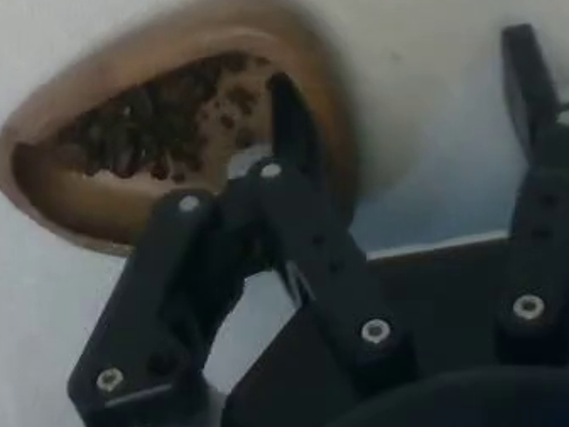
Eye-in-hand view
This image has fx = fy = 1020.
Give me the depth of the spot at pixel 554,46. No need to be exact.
27 cm.

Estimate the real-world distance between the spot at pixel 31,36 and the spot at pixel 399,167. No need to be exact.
11 cm.

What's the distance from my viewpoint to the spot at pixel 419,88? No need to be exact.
28 cm.

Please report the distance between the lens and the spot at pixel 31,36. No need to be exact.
27 cm.

